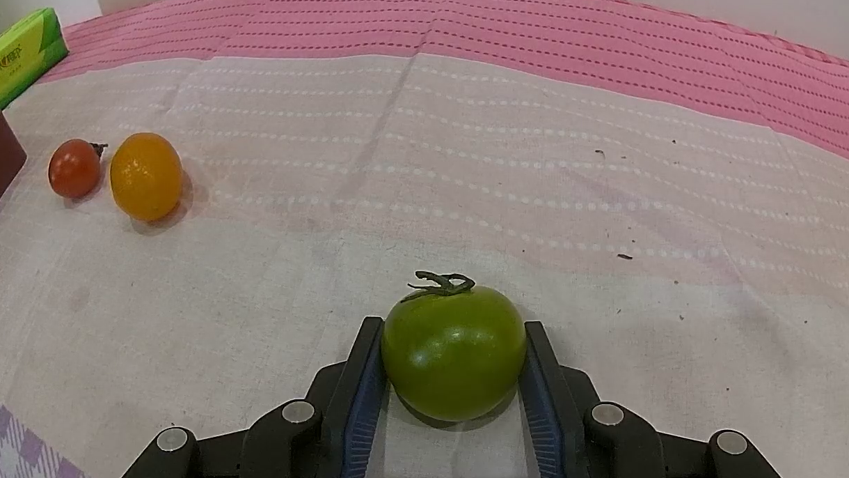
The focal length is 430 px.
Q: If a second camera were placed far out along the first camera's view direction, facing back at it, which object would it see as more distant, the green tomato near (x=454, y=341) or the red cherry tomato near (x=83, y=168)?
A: the green tomato
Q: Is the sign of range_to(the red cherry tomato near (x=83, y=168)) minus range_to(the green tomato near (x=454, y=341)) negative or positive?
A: positive
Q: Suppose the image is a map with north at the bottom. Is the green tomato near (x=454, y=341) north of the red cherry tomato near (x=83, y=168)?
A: yes
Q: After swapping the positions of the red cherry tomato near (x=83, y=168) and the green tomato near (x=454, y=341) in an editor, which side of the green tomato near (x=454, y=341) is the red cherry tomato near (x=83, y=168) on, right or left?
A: right
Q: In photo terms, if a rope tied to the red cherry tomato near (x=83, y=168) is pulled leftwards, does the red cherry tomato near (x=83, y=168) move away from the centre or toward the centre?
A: away from the centre
